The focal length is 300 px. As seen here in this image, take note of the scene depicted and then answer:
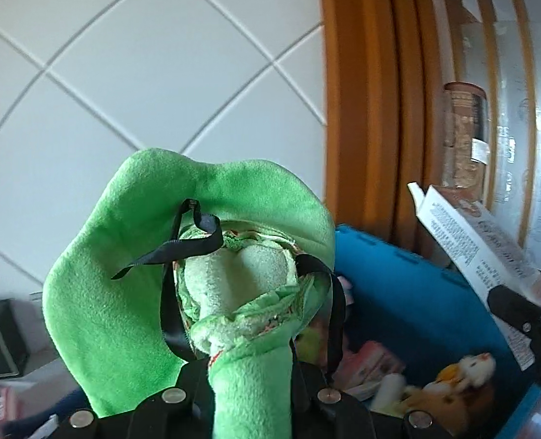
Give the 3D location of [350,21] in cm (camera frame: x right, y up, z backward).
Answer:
(19.1, 46.6, -57.5)

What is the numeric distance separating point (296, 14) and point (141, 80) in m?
0.398

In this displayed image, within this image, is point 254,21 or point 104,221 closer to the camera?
point 104,221

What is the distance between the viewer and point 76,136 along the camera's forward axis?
51.1 centimetres

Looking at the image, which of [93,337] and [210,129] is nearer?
[93,337]

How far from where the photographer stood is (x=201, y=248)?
0.353 ft

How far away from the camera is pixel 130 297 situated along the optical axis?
0.352 feet

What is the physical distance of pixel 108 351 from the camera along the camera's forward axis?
101 mm

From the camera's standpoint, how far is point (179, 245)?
107mm

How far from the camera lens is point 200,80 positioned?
585mm

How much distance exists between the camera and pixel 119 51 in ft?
1.620

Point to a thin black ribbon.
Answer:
[175, 256]

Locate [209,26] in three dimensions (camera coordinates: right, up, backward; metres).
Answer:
(-0.122, 0.429, -0.554)

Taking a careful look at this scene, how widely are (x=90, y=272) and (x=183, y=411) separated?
6.7 centimetres

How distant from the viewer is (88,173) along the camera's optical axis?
544 millimetres

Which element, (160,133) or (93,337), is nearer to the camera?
(93,337)

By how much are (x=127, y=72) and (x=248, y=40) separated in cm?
27.2

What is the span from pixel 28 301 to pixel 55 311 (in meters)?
0.683
